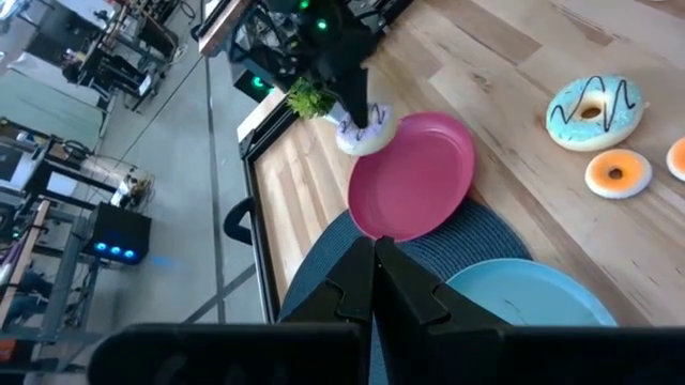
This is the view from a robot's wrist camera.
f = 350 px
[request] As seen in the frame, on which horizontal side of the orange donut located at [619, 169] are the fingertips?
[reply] Left
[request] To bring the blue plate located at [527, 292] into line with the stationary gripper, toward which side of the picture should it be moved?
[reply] Left
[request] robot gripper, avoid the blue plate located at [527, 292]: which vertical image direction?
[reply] Up
